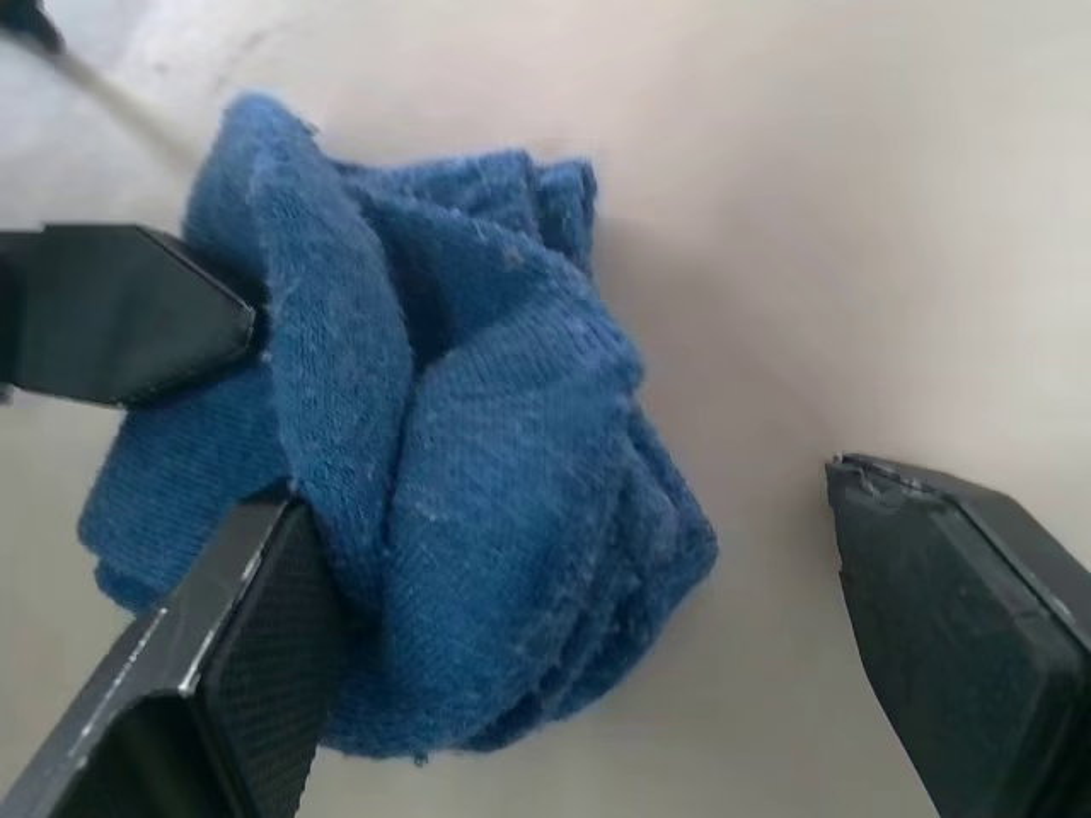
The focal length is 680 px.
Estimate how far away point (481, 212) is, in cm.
10.9
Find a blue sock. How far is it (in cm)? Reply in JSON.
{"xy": [462, 462], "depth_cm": 8.0}
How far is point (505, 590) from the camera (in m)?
0.07
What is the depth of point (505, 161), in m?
0.11
